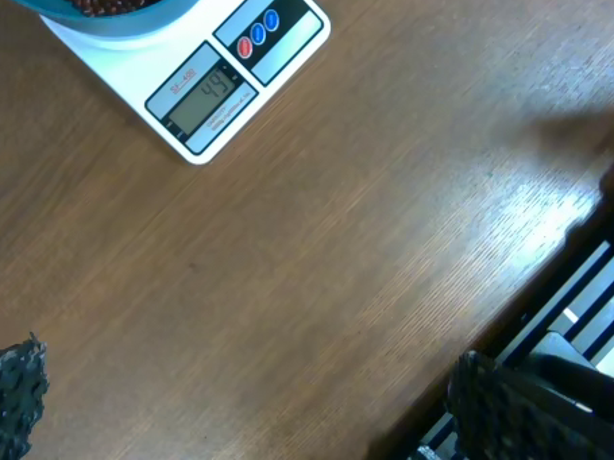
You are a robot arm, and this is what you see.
The off-center distance of the scale at (x=230, y=88) from the gripper centerline is 2 cm to the left.
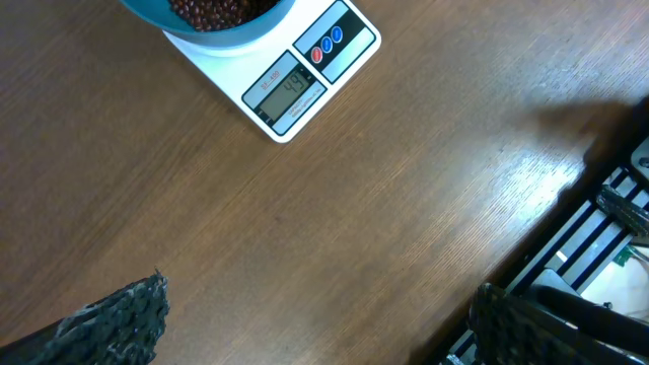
The off-center distance of the scale at (x=289, y=96) from the gripper centerline is 4 cm to the left.
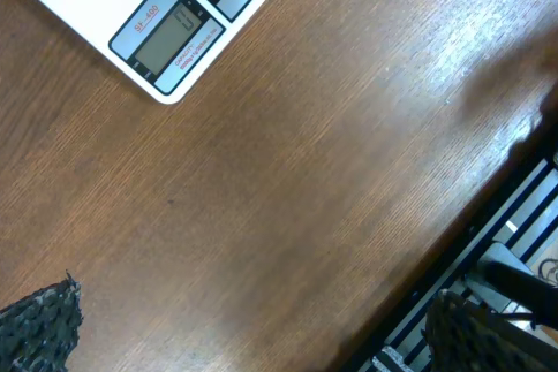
The off-center distance of the scale at (x=173, y=37) from the gripper centerline is 6 cm to the left.
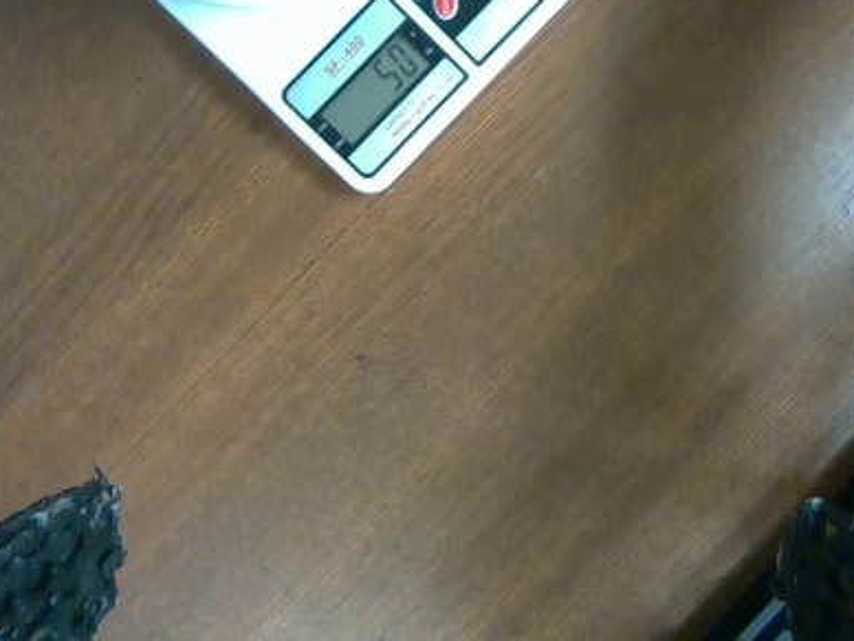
The off-center distance of the scale display at (x=379, y=78) from the gripper centerline is 4 cm to the left.
